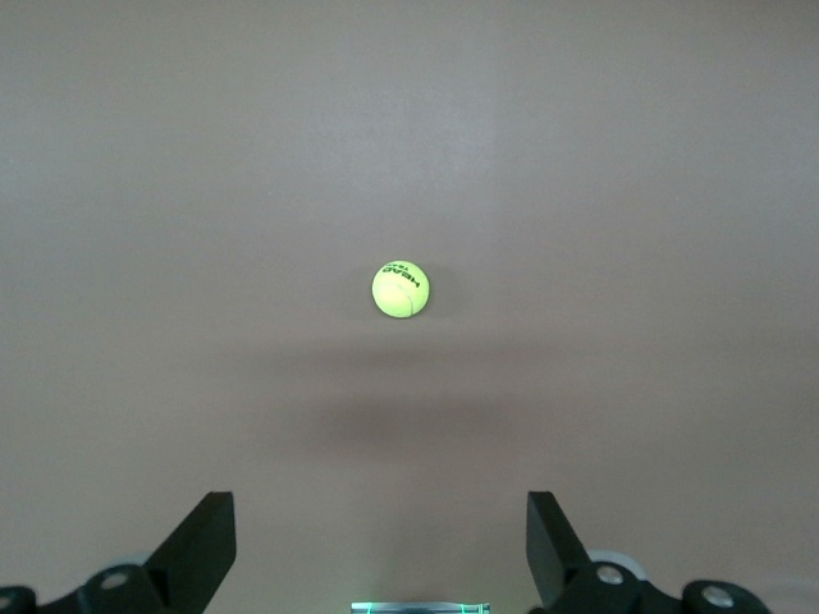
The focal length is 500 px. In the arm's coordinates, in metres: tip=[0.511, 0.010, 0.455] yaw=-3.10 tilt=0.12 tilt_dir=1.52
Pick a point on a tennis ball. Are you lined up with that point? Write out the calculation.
Tennis ball: at (399, 284)
Where the gripper would land: (407, 295)
Error right in the picture ≈ -0.008 m
Error up in the picture ≈ 0.012 m
Picture right, in the arm's axes = (cos(yaw), sin(yaw)) = (cos(-3.10), sin(-3.10)) = (-0.999, -0.042)
Picture up, in the arm's axes = (-sin(yaw), cos(yaw)) = (0.042, -0.999)
Move = error right * picture right + error up * picture up = -0.008 * (-0.999, -0.042) + 0.012 * (0.042, -0.999) = (0.008, -0.012) m
Target = tip + move = (0.511, 0.010) + (0.008, -0.012) = (0.519, -0.002) m
Length of the move = sqrt(0.008^2 + (-0.012)^2) = 0.014 m
Lined up (within 0.02 m)? 0.014 < 0.02, so yes
